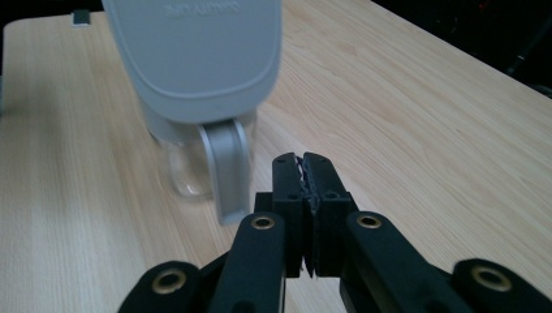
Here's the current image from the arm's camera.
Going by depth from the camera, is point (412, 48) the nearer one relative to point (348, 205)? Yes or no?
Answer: No.
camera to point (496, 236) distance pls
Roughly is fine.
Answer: The camera is separated from point (496, 236) by 231 mm.
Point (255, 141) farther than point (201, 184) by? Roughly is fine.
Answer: Compared with point (201, 184), point (255, 141) is farther from the lens by 44 mm.
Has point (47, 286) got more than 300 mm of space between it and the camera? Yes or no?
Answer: No.
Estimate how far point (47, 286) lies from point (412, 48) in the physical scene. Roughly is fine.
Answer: As the crow flies, point (412, 48) to point (47, 286) is 513 mm.
